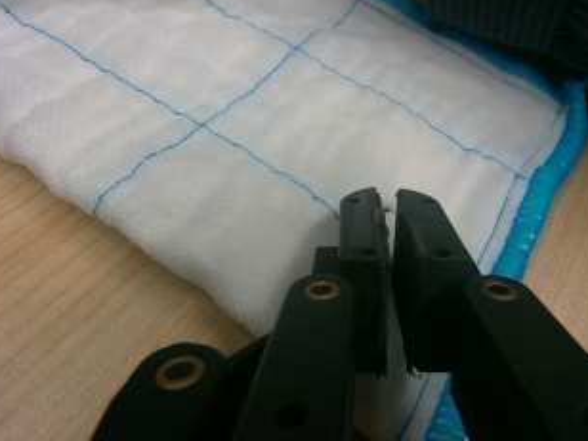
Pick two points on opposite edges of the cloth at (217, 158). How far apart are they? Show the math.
Real span ~ 18.5 cm
Endpoints: (8, 158), (575, 158)
Span in pixels = 575 - 8 = 567 px
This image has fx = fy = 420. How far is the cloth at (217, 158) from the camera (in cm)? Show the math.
Depth = focal length * real span / span in pixels = 420 * 18.5 / 567 = 13.7 cm
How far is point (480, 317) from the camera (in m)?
0.06
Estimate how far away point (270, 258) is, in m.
0.11
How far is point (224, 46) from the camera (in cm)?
14.8
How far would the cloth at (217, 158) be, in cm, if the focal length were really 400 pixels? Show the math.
Depth = focal length * real span / span in pixels = 400 * 18.5 / 567 = 13.1 cm
